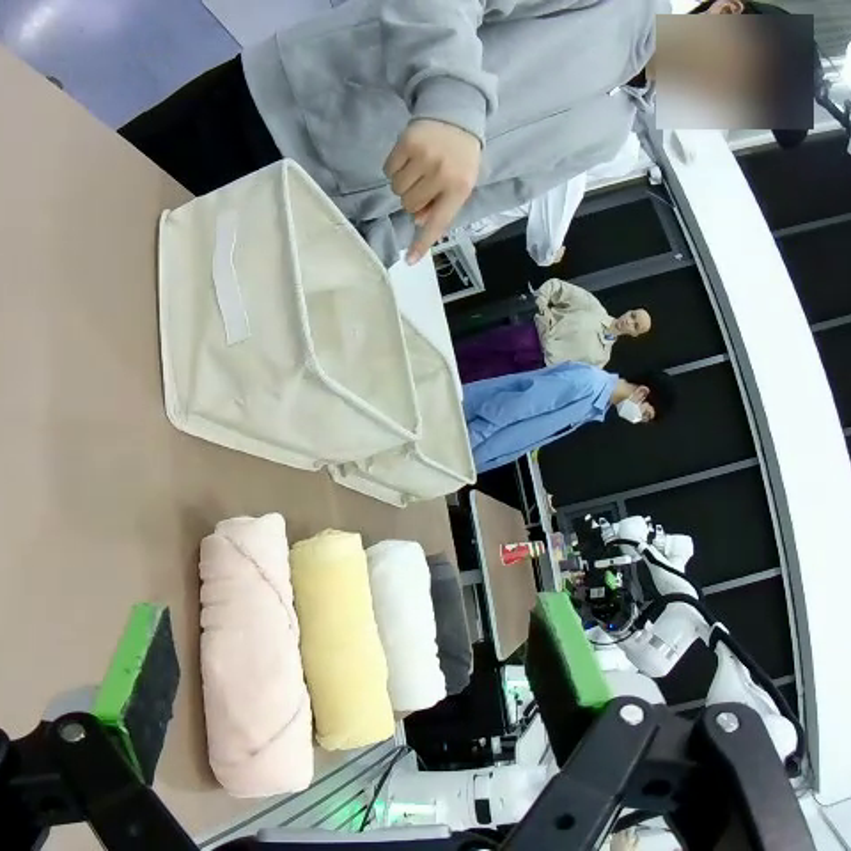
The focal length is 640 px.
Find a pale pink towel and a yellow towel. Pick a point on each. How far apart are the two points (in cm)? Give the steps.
Pale pink towel: pixel (259, 717), depth ≈ 42.4 cm
Yellow towel: pixel (341, 651), depth ≈ 58.5 cm
Difference across the image ≈ 5.7 cm
Depth difference = 58.5 - 42.4 = 16.1 cm
Straight-line distance = √(difference across the image² + depth difference²) = √(5.7² + 16.1²) = 17.1 cm
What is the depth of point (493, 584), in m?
2.132
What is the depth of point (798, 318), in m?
3.635
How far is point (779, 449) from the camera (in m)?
3.621
